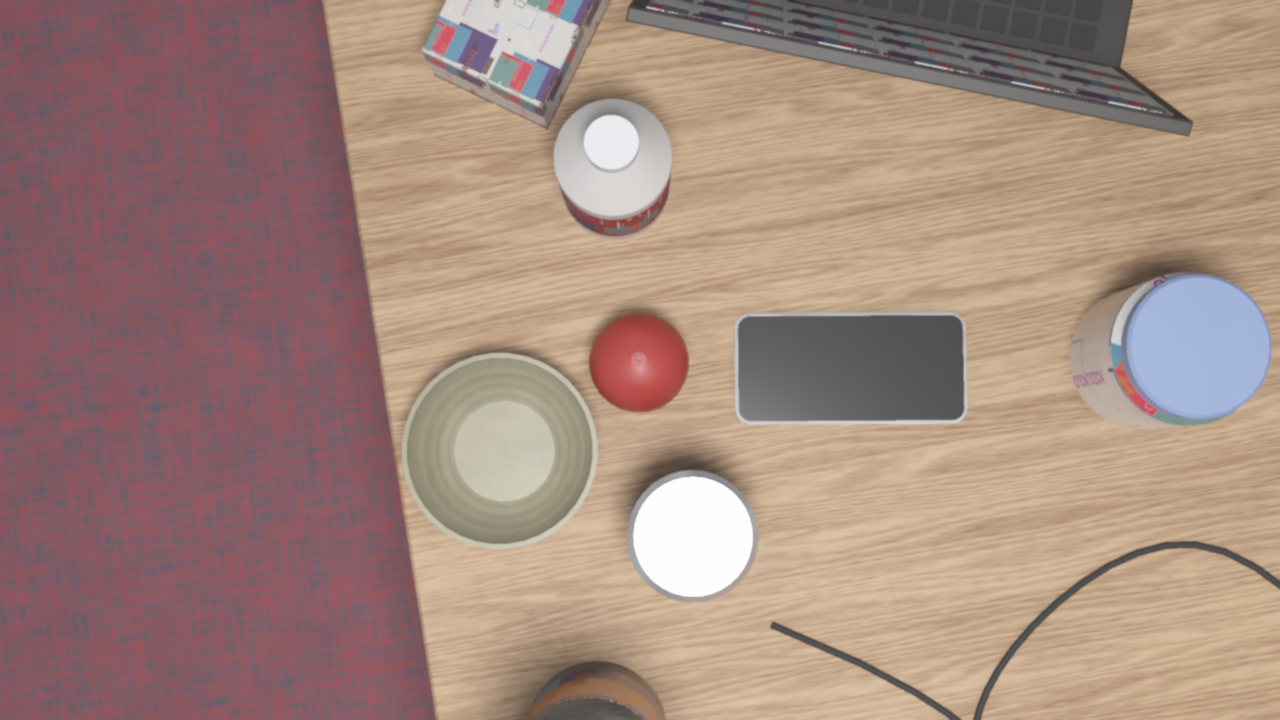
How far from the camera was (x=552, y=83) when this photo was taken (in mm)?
936

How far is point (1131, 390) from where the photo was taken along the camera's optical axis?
89.0cm

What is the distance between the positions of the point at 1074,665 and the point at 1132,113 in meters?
0.357

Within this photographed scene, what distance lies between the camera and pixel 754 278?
99.1 cm

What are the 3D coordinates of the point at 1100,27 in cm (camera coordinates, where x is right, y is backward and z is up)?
(29.2, -98.9, 21.1)

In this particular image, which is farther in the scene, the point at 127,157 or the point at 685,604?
the point at 127,157

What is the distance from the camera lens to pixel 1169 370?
87.4 centimetres

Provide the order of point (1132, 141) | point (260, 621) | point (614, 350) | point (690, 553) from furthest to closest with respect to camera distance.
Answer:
point (260, 621)
point (1132, 141)
point (614, 350)
point (690, 553)

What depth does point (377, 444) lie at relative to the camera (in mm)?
1617

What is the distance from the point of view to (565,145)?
89.1 centimetres

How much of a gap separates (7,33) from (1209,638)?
133.1 centimetres

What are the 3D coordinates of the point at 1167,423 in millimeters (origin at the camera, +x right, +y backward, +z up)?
(303, -896, -36)

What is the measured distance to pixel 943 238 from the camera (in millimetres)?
993

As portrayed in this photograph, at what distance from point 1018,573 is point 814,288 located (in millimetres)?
220

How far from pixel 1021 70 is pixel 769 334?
224 mm

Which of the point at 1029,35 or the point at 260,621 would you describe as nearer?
the point at 1029,35

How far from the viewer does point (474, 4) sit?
939 mm
